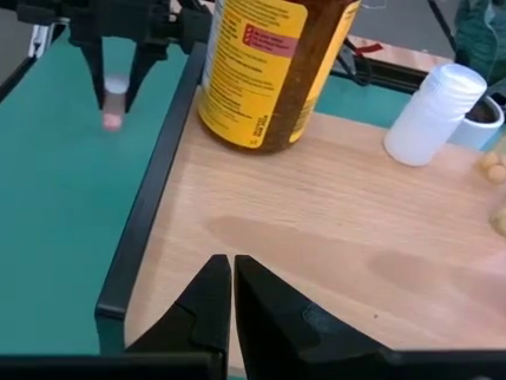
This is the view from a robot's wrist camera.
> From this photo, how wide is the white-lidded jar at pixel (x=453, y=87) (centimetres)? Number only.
3.3
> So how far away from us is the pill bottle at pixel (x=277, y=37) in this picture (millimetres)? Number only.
179
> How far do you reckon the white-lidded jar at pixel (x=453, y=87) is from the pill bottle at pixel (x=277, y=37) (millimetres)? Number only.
119
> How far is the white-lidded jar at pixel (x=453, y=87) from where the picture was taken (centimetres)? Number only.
22.1
